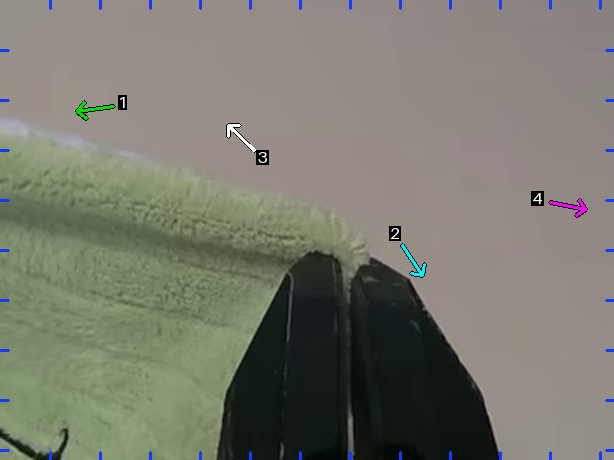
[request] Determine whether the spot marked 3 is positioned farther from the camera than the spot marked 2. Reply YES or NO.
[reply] YES
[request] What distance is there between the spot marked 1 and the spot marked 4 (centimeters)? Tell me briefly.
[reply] Around 27 centimetres, point to point.
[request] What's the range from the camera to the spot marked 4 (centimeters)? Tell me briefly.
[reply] Close to 37 centimetres.
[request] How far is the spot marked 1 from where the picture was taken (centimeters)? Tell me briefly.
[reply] Maybe 36 centimetres.
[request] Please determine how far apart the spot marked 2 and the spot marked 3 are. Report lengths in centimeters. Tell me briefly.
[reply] It's about 14 centimetres.
